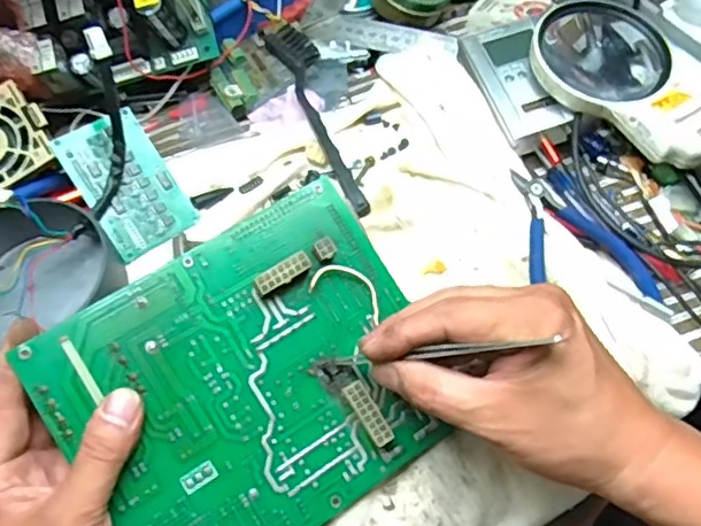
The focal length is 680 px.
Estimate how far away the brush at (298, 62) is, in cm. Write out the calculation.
Opposite edges: (271, 29), (369, 213)
Physical span across the view ≈ 15.4 cm
Span in pixels = √((369 − 271)² + (213 − 29)²) = 208 px
Depth = focal length × physical span / span in pixels = 680 × 15.4 / 208 = 50.3 cm
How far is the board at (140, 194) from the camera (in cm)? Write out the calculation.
Opposite edges: (85, 124), (163, 243)
Physical span across the view ≈ 9.8 cm
Span in pixels = √((163 − 85)² + (243 − 124)²) = 142 px
Depth = focal length × physical span / span in pixels = 680 × 9.8 / 142 = 46.9 cm
